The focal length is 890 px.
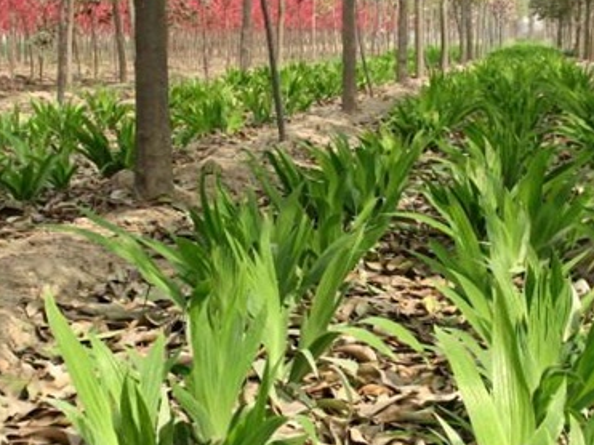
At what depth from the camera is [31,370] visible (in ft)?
9.10

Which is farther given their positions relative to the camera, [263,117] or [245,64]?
[245,64]

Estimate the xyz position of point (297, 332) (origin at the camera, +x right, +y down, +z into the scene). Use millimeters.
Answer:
(0, 358, 2886)

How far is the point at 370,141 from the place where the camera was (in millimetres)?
4750

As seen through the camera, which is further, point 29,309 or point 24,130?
point 24,130

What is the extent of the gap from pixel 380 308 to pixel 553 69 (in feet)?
29.0

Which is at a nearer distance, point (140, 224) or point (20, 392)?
point (20, 392)

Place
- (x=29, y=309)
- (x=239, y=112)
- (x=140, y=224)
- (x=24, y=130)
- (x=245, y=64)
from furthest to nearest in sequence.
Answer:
(x=245, y=64) → (x=239, y=112) → (x=24, y=130) → (x=140, y=224) → (x=29, y=309)

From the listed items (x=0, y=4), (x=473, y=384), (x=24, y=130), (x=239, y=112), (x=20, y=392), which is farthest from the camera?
(x=0, y=4)

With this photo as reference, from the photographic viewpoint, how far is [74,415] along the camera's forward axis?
178 centimetres

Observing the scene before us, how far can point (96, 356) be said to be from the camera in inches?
74.3

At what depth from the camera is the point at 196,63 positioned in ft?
107

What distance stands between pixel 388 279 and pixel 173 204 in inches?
67.3

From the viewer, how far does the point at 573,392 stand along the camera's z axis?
1889 millimetres

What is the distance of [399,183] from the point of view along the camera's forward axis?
391 cm

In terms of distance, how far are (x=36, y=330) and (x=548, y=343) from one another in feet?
5.98

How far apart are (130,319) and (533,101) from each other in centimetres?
515

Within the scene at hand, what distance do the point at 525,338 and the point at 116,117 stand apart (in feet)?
20.1

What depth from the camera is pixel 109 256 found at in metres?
3.91

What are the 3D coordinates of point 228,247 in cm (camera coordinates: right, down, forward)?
(-20, 7, 256)

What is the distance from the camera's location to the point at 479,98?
25.8 feet

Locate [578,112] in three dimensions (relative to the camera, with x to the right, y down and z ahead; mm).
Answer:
(2031, -790, 6357)

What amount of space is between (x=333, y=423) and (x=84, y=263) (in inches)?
70.3
